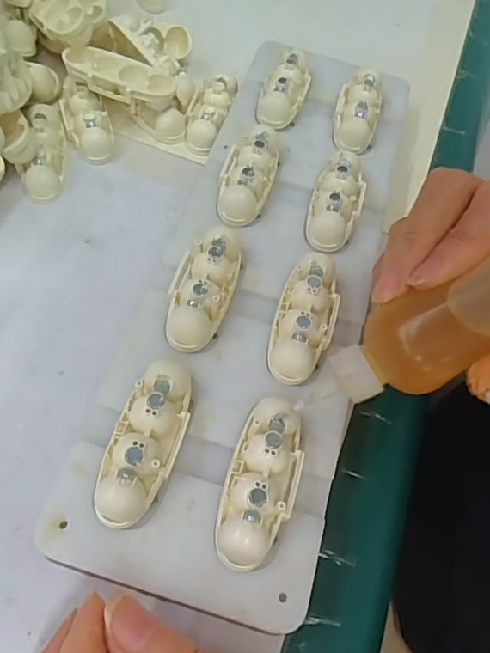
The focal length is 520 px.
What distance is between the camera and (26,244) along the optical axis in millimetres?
258

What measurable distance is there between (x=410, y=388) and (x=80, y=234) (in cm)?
18.0

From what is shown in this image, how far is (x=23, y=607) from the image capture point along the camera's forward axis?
0.610ft

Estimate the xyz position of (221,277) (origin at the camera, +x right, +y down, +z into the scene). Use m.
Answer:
(-0.011, -0.022, 0.232)

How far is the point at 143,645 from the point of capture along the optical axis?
0.14 m

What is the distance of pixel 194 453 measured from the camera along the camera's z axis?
0.671ft

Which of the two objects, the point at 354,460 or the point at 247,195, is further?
the point at 247,195

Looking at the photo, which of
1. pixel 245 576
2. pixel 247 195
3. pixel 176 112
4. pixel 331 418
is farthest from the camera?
pixel 176 112

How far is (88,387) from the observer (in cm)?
23.0

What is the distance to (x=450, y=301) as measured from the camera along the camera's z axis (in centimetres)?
17.4

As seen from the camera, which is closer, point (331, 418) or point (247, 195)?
point (331, 418)

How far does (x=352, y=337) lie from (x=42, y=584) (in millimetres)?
160

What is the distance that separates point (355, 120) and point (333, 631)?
249mm

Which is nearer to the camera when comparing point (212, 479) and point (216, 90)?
point (212, 479)

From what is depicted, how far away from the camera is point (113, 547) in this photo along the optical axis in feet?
0.60

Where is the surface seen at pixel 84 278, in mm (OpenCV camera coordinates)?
(-78, -23, 255)

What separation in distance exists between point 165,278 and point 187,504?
0.331 ft

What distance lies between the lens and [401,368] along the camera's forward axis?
181mm

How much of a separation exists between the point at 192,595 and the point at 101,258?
0.16 meters

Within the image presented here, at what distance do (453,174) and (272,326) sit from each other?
9.4 centimetres

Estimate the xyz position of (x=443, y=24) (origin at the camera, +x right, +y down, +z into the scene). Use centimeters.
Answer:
(17.1, -26.0, 44.9)

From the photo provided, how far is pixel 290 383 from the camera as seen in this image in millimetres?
219

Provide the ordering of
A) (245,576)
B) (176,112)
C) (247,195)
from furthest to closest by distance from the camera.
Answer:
(176,112) > (247,195) > (245,576)
